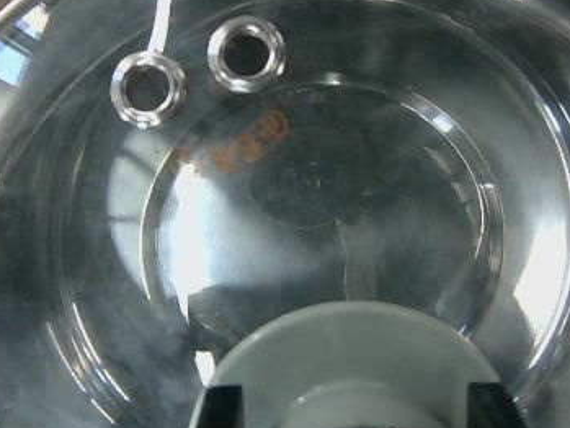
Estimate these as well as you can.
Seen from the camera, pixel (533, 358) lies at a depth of 27.8 centimeters.
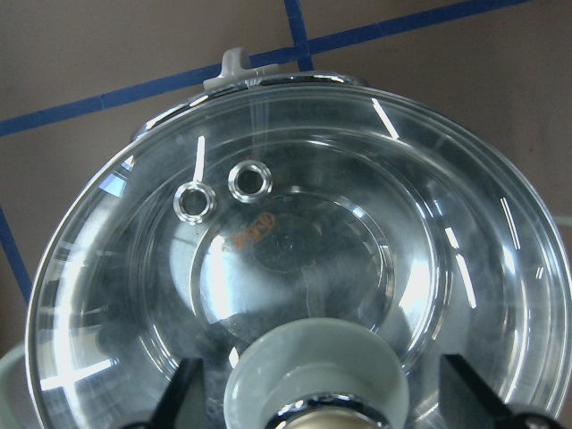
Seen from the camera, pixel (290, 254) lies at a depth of 26.0 centimeters.
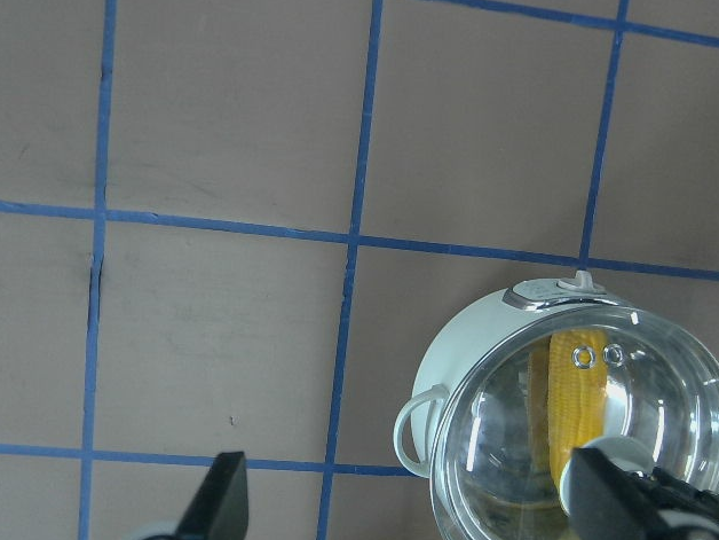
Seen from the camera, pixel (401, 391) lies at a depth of 54.8 centimeters.
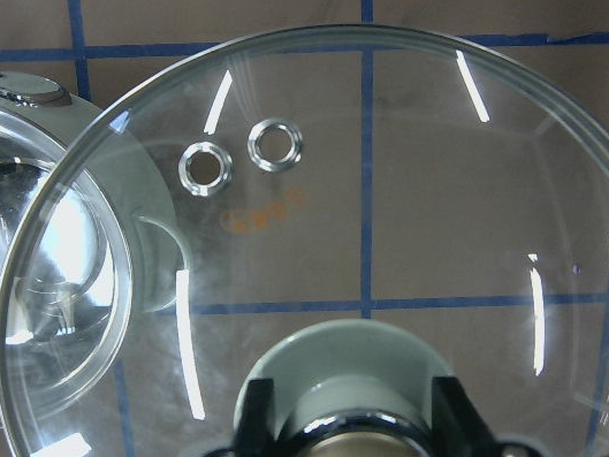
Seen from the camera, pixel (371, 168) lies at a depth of 41.5 centimeters.
